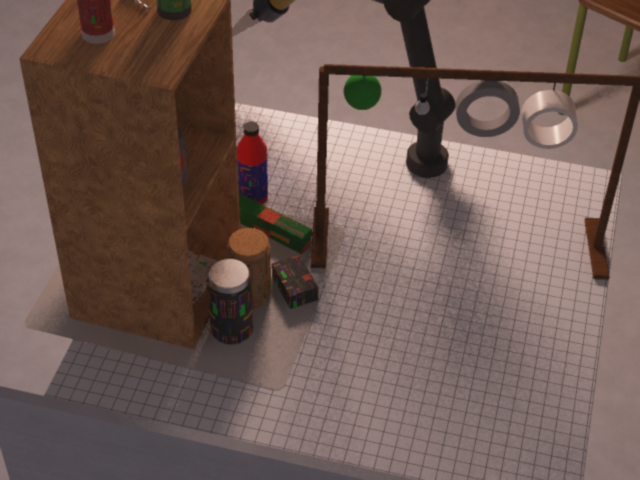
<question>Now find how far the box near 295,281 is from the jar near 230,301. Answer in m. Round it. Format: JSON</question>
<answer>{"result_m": 0.2}</answer>
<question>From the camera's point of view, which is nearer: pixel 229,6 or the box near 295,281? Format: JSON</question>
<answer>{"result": "pixel 229,6"}</answer>
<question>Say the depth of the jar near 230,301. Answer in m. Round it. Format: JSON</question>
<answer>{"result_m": 2.2}</answer>
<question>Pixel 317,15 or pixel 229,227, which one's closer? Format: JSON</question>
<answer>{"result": "pixel 229,227"}</answer>
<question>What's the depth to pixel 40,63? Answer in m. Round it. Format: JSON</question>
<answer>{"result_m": 1.9}</answer>
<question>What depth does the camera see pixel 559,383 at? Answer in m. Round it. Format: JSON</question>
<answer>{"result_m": 2.2}</answer>
